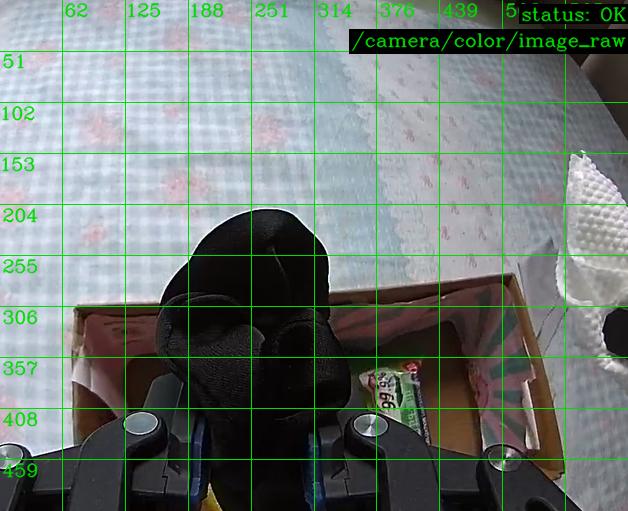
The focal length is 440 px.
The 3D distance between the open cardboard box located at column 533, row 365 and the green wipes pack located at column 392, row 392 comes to 11cm.
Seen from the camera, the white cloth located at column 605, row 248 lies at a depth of 16cm.
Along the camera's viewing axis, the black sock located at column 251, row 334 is 9cm out.
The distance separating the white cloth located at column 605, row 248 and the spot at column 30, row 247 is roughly 40cm.
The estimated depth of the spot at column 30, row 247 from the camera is 32cm.
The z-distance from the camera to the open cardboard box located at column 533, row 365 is 30cm.
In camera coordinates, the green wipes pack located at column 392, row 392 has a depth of 31cm.
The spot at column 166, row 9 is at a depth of 47cm.
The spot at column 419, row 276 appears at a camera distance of 41cm.
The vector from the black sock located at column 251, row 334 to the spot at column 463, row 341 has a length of 33cm.
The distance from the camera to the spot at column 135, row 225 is 36cm.
